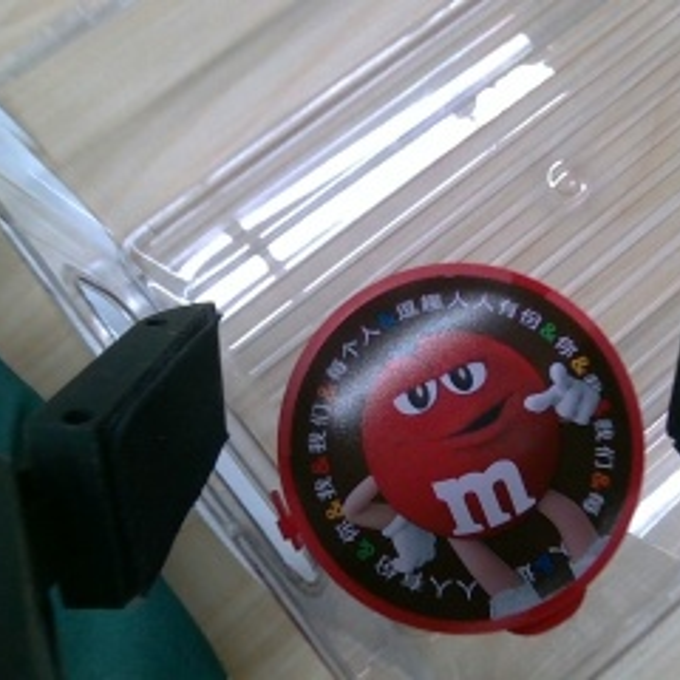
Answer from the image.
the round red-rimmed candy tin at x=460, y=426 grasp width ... 0.054 m
